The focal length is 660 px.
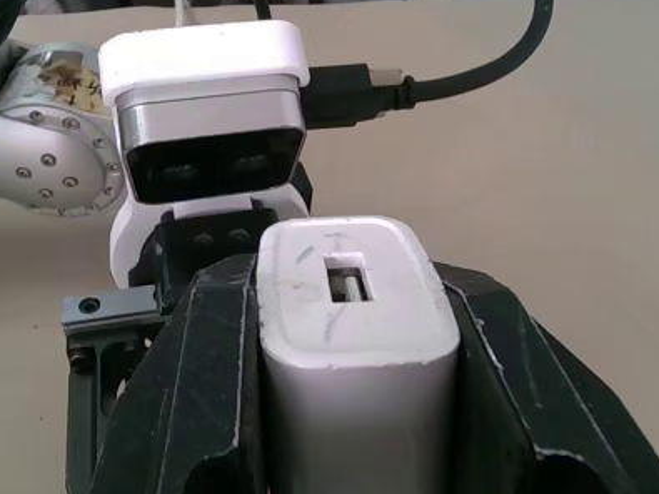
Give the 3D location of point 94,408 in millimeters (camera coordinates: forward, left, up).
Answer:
(177, 64, -44)

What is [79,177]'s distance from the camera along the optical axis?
26.8cm

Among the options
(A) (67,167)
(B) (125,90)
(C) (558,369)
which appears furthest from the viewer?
(A) (67,167)

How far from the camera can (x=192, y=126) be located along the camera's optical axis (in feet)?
0.52

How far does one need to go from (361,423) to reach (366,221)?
0.03 metres

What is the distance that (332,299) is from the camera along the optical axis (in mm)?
82

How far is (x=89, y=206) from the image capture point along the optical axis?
28.5cm

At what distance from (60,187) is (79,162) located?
0.049 feet

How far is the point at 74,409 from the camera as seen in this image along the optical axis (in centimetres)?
17.9

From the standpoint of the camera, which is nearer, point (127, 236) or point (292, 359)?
point (292, 359)

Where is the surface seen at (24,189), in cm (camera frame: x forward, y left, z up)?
(26.8, 12.8, 2.4)

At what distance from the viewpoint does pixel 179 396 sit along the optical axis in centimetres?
6.1

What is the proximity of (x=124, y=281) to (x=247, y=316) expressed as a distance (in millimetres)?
167

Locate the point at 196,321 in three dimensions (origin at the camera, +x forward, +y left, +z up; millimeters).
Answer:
(72, 15, -8)

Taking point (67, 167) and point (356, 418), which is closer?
point (356, 418)

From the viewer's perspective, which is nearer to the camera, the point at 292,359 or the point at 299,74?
the point at 292,359

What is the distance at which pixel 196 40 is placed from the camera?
16.0cm

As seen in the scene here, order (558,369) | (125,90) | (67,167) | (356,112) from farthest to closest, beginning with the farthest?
(67,167) → (356,112) → (125,90) → (558,369)

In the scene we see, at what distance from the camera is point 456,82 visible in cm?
20.3

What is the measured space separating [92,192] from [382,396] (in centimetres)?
23.5

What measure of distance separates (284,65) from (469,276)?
95mm

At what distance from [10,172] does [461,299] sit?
236mm

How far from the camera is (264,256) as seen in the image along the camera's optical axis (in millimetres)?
87
